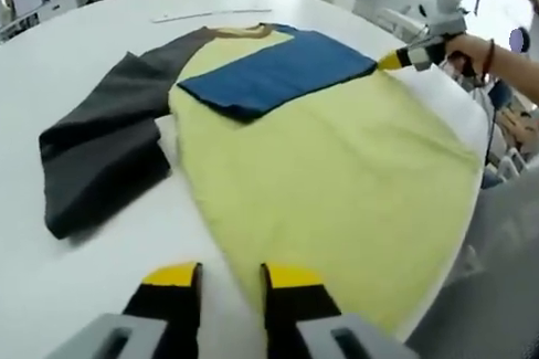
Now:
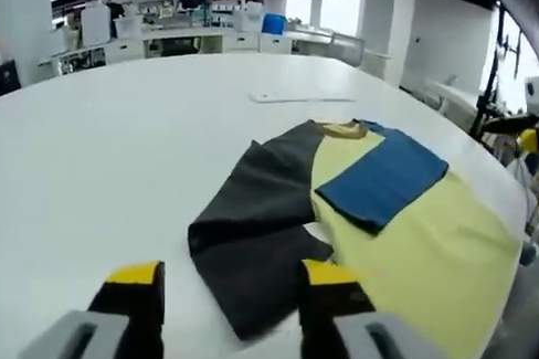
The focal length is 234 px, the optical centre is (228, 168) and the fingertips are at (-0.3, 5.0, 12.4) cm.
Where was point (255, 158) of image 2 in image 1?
[126, 68]
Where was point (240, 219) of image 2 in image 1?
[87, 121]
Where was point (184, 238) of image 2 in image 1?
[38, 149]
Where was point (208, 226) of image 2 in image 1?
[56, 133]
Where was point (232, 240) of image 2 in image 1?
[80, 142]
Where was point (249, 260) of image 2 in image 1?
[85, 156]
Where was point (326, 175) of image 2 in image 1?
[198, 70]
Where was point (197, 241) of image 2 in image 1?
[47, 149]
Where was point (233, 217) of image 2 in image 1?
[82, 120]
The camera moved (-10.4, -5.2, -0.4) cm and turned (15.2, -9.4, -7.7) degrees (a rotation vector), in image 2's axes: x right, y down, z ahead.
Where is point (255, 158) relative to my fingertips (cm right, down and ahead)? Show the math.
Match in image 1: (126, 68)
Lens distortion: too large to triangulate
Estimated depth ≈ 29.7 cm
Right of the camera = (x - centre x) × depth / focal length = (255 - 228) × 29.7 / 234 = 3.4 cm
Down from the camera = (y - centre y) × depth / focal length = (158 - 168) × 29.7 / 234 = -1.3 cm
Offset = (right, down, depth) - fingertips = (3.4, -1.3, 29.7) - (-0.3, 5.0, 12.4) = (3.7, -6.3, 17.3) cm
Between the fingers? no
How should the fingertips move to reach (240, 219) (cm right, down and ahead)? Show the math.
Match in image 1: (87, 121)
Lens distortion: too large to triangulate
Estimated depth ≈ 20.7 cm
Right of the camera = (x - centre x) × depth / focal length = (240 - 228) × 20.7 / 234 = 1.1 cm
Down from the camera = (y - centre y) × depth / focal length = (219 - 168) × 20.7 / 234 = 4.5 cm
Offset = (right, down, depth) - fingertips = (1.1, 4.5, 20.7) - (-0.3, 5.0, 12.4) = (1.4, -0.5, 8.3) cm
Between the fingers? no
